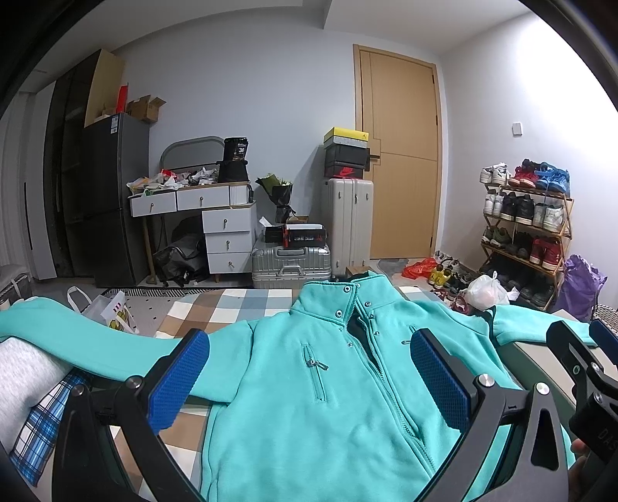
jacket (x, y) ... (309, 386)
lens-to-point (381, 339) distance (cm) ... 40.9
